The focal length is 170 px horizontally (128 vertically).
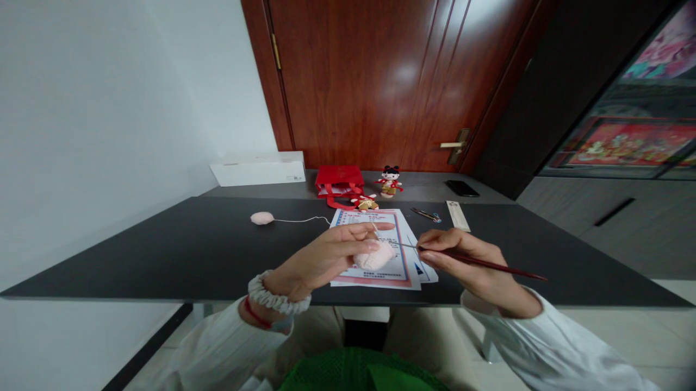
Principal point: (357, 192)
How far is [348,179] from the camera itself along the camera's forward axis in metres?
0.665

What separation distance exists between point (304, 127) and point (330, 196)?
53.0 centimetres

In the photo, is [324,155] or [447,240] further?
[324,155]

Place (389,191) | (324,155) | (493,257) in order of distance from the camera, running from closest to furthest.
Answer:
(493,257), (389,191), (324,155)

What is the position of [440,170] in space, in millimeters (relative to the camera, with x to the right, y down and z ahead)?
(476, -165, 983)

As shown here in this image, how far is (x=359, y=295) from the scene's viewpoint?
328mm

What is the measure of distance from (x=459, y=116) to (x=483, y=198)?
0.531m

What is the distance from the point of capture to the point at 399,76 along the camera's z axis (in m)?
0.725

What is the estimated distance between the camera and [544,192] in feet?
2.265

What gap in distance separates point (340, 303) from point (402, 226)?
0.910ft

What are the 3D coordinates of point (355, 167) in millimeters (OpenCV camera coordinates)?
(-5, -146, 764)

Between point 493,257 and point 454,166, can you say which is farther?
point 454,166

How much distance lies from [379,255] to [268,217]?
1.306 ft

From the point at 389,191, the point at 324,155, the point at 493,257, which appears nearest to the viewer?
the point at 493,257

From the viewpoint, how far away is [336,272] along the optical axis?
0.203 meters

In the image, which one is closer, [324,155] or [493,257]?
[493,257]

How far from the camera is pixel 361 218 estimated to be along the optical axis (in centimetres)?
52.5

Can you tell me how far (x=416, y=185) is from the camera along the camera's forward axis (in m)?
0.820

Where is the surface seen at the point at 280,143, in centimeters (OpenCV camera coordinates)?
(-39.6, -33.6, 89.6)

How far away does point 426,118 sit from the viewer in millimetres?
831

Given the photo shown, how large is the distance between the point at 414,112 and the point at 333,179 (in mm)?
588

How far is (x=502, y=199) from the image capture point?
0.674 metres

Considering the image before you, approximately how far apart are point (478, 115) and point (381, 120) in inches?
18.07
